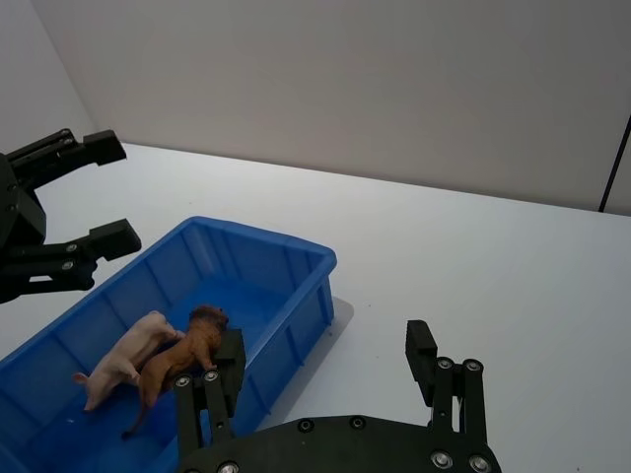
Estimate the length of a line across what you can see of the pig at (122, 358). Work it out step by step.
Actual size ~ 3.3 cm
Edges: (113, 347), (139, 378)
Apparent size = sqrt((139 - 113)**2 + (378 - 347)**2) = 40 px
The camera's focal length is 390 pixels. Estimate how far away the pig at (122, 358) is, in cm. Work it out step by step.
Distance = focal length * actual size / apparent size = 390 * 3.3 / 40 = 32.2 cm
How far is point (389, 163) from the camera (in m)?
0.529
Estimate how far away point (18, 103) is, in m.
0.742
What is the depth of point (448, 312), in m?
0.345
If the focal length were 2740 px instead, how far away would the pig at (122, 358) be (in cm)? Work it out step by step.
Distance = focal length * actual size / apparent size = 2740 * 3.3 / 40 = 226.1 cm
